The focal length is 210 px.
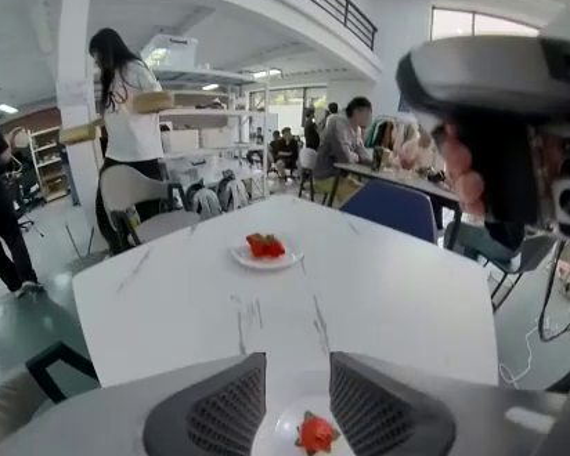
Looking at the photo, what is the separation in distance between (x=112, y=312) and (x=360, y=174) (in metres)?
1.641

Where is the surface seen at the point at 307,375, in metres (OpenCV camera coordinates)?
(0.023, 0.163, 0.196)

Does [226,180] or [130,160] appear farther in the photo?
[226,180]

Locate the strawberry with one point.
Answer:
[317,433]

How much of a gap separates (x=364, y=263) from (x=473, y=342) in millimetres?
251

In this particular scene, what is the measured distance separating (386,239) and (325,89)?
5841 mm

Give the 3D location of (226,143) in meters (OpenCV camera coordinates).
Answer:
(-0.675, -0.981, 2.327)

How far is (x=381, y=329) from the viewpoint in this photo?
25.9 cm

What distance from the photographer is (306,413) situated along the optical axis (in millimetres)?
157

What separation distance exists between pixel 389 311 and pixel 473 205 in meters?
0.252

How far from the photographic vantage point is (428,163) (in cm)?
187.8

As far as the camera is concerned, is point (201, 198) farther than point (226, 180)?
No

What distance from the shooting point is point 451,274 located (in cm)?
38.2

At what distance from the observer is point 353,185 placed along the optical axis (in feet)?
6.089

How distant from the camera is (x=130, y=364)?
195mm

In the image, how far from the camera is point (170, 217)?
1294 millimetres

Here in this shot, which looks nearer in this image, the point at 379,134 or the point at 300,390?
the point at 300,390

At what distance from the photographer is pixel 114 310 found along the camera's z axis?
0.267m
